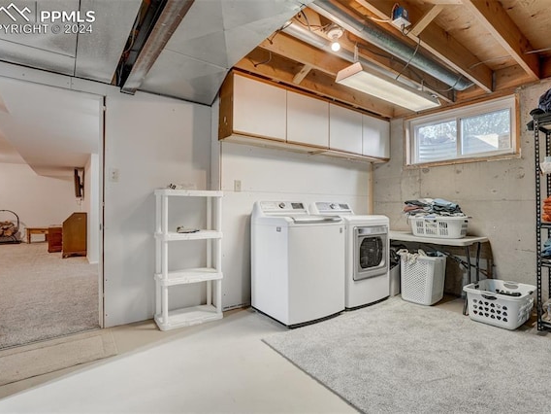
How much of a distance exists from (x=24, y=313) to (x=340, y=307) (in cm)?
308

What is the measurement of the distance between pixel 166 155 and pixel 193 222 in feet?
2.31

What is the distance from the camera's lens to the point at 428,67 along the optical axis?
107 inches

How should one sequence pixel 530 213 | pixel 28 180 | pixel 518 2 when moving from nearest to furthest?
pixel 518 2
pixel 530 213
pixel 28 180

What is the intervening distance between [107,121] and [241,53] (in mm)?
1333

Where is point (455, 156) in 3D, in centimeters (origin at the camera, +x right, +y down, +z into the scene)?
(222, -62, 359)

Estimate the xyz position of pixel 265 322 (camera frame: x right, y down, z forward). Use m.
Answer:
(-0.09, 1.06, 2.75)

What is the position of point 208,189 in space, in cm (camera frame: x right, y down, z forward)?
(-70, -18, 314)

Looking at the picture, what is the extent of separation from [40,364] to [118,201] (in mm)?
1287

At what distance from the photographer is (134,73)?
2.35 metres

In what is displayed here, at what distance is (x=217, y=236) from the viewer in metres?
2.80

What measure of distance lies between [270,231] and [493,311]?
82.4 inches

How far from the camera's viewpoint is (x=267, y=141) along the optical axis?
9.88 feet

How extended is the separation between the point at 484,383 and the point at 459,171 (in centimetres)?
250

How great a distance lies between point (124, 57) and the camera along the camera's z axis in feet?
8.18

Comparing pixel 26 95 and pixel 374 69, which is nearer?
pixel 374 69

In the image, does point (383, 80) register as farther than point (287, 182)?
No

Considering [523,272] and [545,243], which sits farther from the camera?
[523,272]

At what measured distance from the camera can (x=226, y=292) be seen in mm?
3081

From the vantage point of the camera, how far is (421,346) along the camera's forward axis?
2.19 meters

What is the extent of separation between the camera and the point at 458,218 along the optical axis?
9.87 ft

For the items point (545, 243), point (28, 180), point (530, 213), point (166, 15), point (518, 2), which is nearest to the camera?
point (166, 15)

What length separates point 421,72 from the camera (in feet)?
10.7
